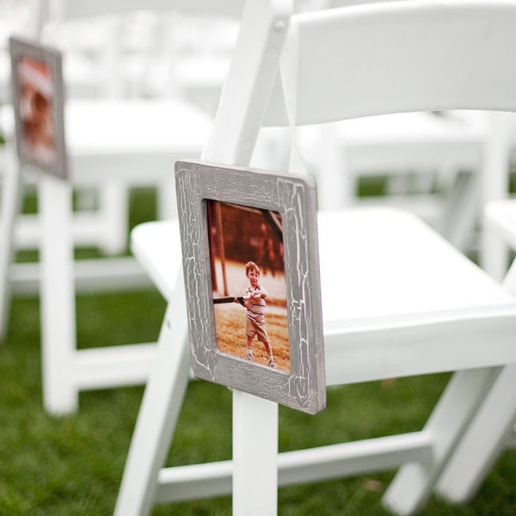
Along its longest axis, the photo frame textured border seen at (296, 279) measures 0.22 metres.
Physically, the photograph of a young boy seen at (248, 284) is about 0.15 metres in length.
